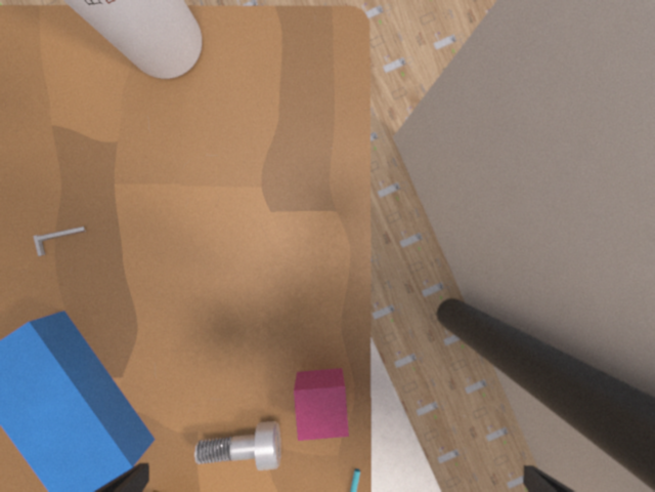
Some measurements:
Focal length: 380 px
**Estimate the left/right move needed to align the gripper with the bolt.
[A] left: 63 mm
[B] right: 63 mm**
[A]

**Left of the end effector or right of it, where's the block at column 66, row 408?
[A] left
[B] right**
[A]

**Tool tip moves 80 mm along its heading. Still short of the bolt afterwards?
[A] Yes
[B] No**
[A]

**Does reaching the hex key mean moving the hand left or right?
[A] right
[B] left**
[B]

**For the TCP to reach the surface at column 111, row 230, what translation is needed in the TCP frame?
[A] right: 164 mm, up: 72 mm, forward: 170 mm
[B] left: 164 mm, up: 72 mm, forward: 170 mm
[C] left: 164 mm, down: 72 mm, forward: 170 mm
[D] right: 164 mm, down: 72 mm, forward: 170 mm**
[B]

